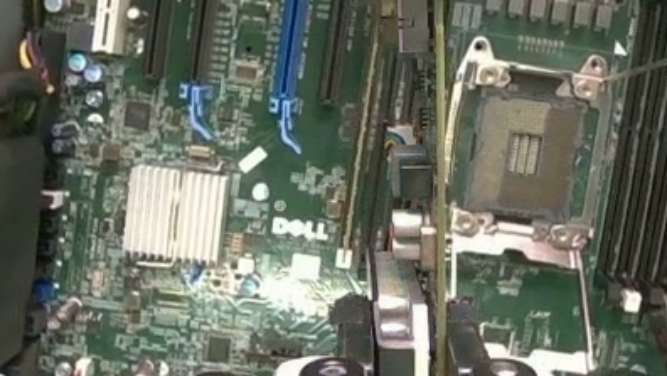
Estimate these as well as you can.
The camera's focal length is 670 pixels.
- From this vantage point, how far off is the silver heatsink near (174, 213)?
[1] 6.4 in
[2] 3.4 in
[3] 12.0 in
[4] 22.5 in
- [3]
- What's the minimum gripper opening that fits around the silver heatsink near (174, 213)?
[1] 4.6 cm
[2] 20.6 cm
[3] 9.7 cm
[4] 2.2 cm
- [1]
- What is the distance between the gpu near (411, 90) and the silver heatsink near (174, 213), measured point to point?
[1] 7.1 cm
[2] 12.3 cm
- [2]
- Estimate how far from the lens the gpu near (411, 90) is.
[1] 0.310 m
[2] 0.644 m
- [1]
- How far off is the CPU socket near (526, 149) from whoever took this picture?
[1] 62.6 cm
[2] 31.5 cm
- [2]
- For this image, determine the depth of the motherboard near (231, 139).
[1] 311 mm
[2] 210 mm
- [1]
